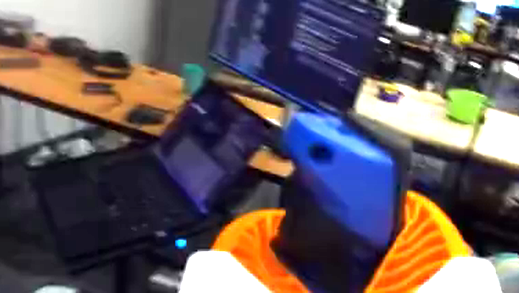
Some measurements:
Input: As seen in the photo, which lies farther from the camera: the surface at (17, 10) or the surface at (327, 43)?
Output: surface at (17, 10)
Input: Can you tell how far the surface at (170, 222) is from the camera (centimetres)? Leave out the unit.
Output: 92
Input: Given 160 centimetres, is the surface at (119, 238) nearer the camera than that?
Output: Yes
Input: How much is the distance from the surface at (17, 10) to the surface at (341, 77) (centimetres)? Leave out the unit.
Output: 185
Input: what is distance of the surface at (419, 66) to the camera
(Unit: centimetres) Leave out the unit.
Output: 448
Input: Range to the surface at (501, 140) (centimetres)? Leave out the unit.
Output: 215
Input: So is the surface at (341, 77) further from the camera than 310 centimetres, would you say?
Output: No
